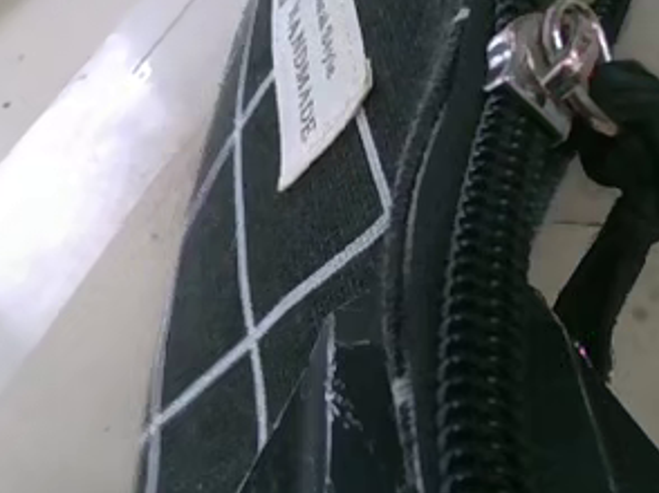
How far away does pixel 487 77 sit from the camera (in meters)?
0.079

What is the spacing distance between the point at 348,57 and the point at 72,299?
0.109 metres

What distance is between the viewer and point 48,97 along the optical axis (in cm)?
27.3

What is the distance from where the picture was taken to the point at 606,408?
2.74 inches

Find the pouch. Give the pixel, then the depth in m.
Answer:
(301, 171), 0.135 m

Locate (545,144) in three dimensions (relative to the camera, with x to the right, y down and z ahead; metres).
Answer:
(0.019, -0.009, 0.077)

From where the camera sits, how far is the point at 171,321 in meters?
0.182

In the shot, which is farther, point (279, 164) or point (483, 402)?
point (279, 164)

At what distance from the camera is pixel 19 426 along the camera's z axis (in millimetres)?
188

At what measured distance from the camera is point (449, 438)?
6.1 centimetres

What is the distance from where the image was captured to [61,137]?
255 mm

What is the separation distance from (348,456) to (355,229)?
5.3 cm

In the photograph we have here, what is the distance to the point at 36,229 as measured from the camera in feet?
0.759

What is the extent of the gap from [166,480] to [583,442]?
99 mm

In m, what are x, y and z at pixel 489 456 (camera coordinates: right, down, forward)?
(0.011, 0.014, 0.060)

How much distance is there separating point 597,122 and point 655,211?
0.023 m
